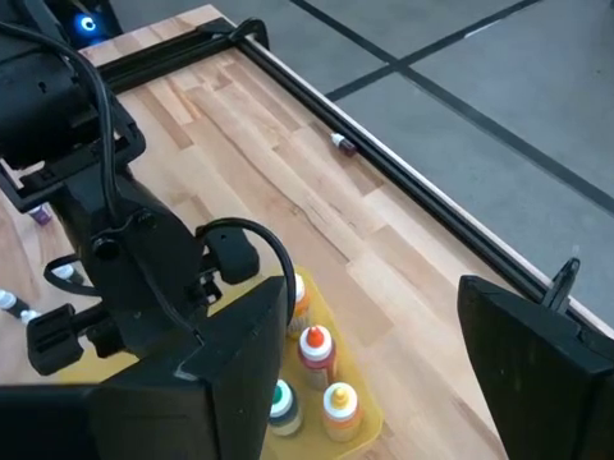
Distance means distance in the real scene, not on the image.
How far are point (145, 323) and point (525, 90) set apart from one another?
2.24 m

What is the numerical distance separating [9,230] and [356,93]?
1.75 meters

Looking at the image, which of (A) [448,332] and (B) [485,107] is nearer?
(A) [448,332]

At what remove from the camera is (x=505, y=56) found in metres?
2.17

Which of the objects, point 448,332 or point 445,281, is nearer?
point 448,332

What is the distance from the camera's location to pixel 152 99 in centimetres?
73.7

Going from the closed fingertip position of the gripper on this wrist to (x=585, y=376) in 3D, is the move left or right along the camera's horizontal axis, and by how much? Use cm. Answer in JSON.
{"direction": "right", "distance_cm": 2.2}

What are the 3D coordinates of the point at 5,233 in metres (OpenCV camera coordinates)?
(-0.401, 0.004, 0.588)

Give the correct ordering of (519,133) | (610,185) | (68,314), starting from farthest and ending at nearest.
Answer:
1. (519,133)
2. (610,185)
3. (68,314)

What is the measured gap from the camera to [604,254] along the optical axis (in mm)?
1429

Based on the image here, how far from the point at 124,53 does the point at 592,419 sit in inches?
36.41

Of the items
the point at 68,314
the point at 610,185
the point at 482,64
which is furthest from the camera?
the point at 482,64

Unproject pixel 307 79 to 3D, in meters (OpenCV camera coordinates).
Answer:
(0.008, -0.779, 2.154)

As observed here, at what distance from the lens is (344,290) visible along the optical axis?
492 mm

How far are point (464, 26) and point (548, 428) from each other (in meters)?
2.77

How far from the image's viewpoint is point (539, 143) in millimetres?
1774

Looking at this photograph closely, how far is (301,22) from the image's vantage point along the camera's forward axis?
2513 millimetres

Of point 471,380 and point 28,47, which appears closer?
point 28,47

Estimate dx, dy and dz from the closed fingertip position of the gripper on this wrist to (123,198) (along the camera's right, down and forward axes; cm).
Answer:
(-11.8, -3.5, 12.5)

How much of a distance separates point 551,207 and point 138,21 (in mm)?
2316

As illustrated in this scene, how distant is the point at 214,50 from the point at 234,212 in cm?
39.8

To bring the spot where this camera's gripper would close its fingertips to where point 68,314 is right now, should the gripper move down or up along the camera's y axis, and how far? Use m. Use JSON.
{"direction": "down", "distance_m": 0.051}

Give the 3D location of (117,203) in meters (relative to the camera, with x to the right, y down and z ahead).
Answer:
(-0.100, -0.014, 0.229)

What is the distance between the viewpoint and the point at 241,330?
0.07 m

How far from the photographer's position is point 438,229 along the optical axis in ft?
1.74

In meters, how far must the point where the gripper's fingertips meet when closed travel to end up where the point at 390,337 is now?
0.37

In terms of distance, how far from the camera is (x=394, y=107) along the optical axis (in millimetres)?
1980
